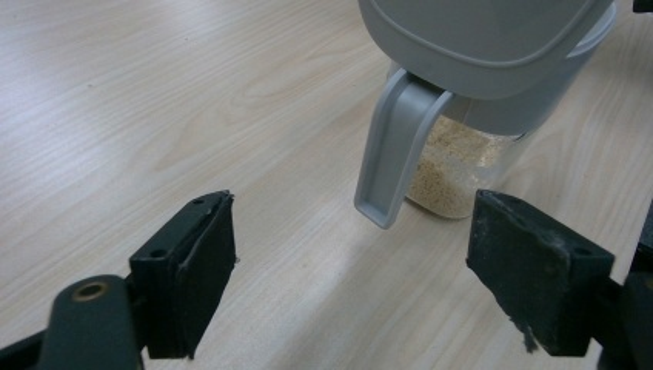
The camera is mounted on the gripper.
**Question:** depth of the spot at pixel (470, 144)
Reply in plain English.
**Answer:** That's 0.147 m.

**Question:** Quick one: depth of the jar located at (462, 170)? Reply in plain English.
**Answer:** Its depth is about 0.160 m.

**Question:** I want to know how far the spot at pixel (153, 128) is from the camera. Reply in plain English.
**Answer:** Maybe 0.232 m.

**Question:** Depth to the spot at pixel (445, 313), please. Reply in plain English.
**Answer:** 0.159 m or so.

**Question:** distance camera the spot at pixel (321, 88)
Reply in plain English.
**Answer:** It's about 0.267 m away.

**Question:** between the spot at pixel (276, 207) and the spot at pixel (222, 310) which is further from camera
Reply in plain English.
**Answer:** Probably the spot at pixel (276, 207).

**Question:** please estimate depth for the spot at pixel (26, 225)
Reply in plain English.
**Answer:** I'd say 0.181 m.

